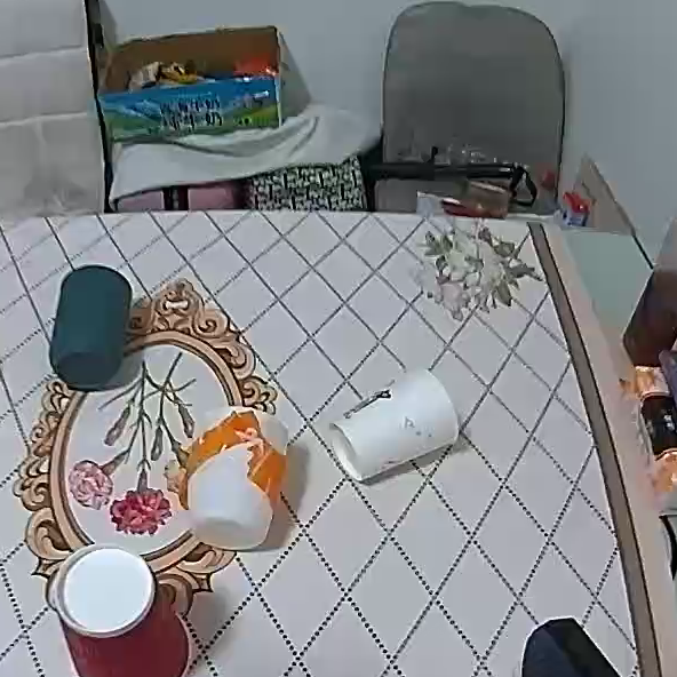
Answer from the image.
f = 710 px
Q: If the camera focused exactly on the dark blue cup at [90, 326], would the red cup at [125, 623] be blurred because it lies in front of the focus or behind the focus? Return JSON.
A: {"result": "in front of the focus"}
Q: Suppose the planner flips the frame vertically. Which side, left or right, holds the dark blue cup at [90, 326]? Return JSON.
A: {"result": "left"}
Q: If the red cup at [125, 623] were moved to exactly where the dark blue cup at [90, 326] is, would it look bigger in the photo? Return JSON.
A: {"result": "no"}
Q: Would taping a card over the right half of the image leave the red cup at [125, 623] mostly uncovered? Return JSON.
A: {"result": "yes"}
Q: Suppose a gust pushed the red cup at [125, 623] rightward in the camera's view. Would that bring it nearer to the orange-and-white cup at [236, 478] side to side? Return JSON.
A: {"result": "yes"}
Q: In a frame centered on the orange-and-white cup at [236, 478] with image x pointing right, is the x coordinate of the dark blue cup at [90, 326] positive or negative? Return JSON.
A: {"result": "negative"}
